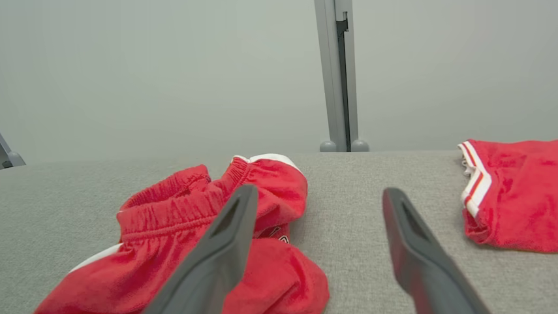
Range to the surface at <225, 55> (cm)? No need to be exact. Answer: 69 cm
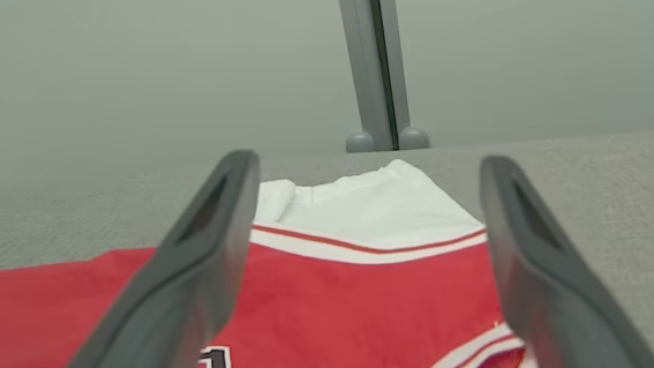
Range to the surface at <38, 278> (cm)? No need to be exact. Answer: 35 cm
